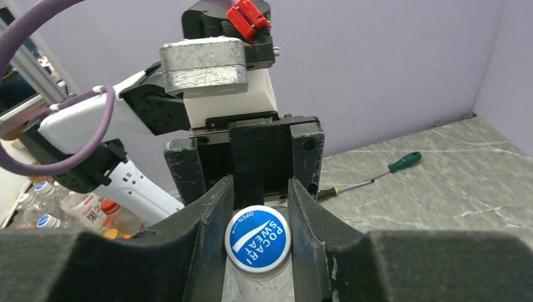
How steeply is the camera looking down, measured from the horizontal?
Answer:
39°
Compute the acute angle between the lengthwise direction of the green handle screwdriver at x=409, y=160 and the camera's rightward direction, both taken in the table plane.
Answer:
12°
